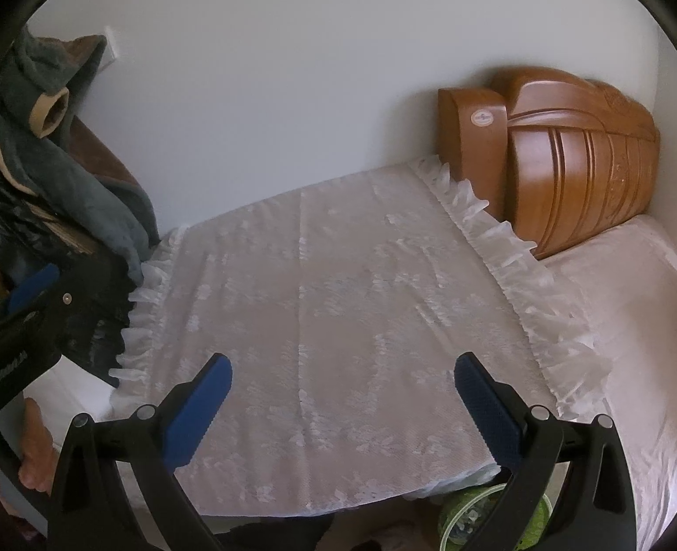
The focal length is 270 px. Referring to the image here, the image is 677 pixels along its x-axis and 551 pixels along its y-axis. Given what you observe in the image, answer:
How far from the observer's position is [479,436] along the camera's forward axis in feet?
0.76

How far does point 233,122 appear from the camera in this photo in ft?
1.52

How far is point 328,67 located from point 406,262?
40.8cm

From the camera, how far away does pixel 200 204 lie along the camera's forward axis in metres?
0.57

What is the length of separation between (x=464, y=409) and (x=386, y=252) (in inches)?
10.49

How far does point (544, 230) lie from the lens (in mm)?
598

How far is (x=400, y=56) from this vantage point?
1.349 ft

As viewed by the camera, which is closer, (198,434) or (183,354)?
(198,434)

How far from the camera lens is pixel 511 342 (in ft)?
0.95

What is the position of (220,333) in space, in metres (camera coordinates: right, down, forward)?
(-0.184, 0.090, 0.389)

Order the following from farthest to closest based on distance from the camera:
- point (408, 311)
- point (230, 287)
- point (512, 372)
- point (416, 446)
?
point (230, 287) → point (408, 311) → point (512, 372) → point (416, 446)

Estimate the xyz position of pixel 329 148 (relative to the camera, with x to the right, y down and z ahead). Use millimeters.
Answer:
(-21, -277, 548)

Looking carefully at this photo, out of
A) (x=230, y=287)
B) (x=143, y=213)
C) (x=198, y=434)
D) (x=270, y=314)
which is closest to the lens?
(x=198, y=434)

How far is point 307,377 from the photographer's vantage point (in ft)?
1.06

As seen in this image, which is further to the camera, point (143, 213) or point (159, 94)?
point (143, 213)

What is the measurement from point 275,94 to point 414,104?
29.7 centimetres

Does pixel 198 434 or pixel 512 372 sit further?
pixel 512 372

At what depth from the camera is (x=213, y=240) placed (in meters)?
0.54

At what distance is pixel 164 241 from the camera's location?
575 millimetres

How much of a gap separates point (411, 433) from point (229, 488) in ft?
0.77

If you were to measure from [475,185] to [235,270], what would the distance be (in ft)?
1.74

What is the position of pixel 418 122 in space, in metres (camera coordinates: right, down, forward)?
(0.181, -0.349, 0.526)

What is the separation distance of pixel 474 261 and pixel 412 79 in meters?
0.41
